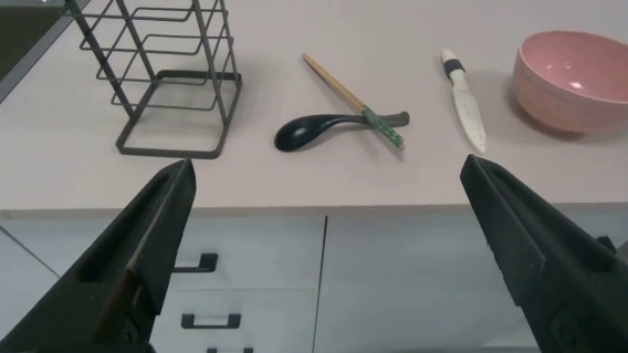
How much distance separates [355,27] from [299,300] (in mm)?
458

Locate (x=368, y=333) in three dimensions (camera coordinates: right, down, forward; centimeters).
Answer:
(11.6, 33.9, 77.7)

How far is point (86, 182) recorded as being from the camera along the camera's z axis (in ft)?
1.187

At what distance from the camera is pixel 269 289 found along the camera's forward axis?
1.796 feet

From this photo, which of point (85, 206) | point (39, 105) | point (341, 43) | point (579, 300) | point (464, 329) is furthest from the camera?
point (464, 329)

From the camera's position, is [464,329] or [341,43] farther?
[464,329]

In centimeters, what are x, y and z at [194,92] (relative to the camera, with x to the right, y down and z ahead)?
(-15.3, -10.7, 45.9)

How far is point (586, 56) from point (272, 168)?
41.8 cm

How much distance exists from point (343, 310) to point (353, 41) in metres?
0.453

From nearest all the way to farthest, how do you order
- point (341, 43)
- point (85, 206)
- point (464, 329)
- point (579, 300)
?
point (579, 300), point (85, 206), point (341, 43), point (464, 329)

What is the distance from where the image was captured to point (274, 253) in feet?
1.489

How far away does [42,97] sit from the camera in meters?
0.452

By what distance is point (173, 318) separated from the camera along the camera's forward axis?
2.064 feet

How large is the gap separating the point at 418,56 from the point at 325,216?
307 millimetres

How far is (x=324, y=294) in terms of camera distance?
577 millimetres

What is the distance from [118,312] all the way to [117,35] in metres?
0.595

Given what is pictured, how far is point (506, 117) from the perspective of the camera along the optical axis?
0.462m

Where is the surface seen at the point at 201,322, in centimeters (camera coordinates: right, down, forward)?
(-20.4, 26.4, 64.1)

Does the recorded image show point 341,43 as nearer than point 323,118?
No

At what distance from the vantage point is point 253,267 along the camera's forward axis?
484 mm

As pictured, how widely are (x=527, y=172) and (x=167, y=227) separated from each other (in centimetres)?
40.6

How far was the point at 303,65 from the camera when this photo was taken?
51.7 cm

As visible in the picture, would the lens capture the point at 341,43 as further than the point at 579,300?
Yes
